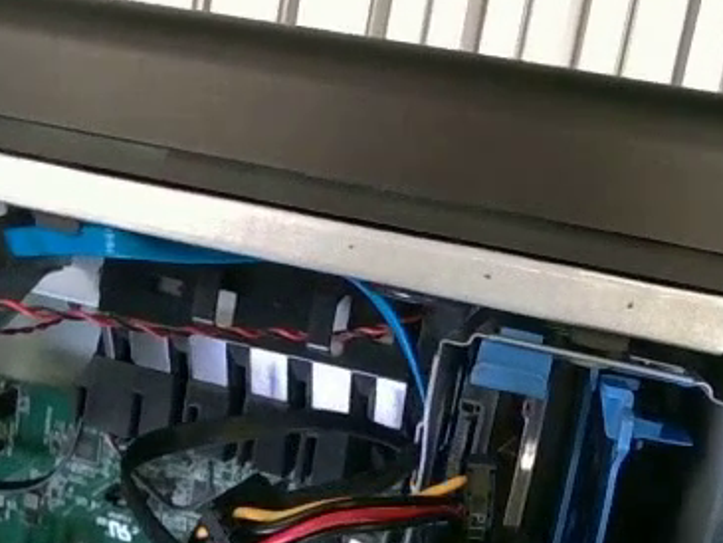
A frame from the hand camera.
Query: Need to know if the point at column 517, row 2 is further from the camera than the point at column 622, row 351.
Result: yes
Query: Need to know if the point at column 0, row 16 is further from the camera than the point at column 670, row 201.
Result: yes
Query: Need to know if the point at column 205, row 419 is further from the camera than the point at column 315, row 20.
Result: no
Query: distance from the point at column 315, row 20 to the point at column 670, row 201 in centimetres?
Result: 23.4
Query: How far does the camera sit from the point at column 40, row 542 in centimetres?
Result: 36.7
Query: What is the Euclidean distance between the point at column 0, row 16 and the point at column 517, row 2 in centimetres?
Result: 20.8
